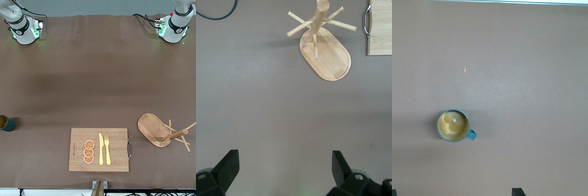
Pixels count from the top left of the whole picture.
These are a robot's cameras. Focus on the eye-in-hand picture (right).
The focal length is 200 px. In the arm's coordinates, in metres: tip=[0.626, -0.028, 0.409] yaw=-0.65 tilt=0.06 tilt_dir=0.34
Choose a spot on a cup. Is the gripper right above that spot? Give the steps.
Cup: pixel (453, 126)
Spot straight below the gripper: (458, 132)
Offset right in the image ≈ -0.014 m
Offset up in the image ≈ 0.018 m
Image right, in the arm's axes = (cos(yaw), sin(yaw)) = (cos(-0.65), sin(-0.65)) = (0.796, -0.605)
Image up, in the arm's axes = (-sin(yaw), cos(yaw)) = (0.605, 0.796)
Move = offset right * image right + offset up * image up = -0.014 * (0.796, -0.605) + 0.018 * (0.605, 0.796) = (0.000, 0.023) m
Goal = tip + move = (0.626, -0.028) + (0.000, 0.023) = (0.626, -0.005) m
Distance to move = sqrt(0.000^2 + 0.023^2) = 0.023 m
Lined up (within 0.02 m)? 0.023 >= 0.02, so no
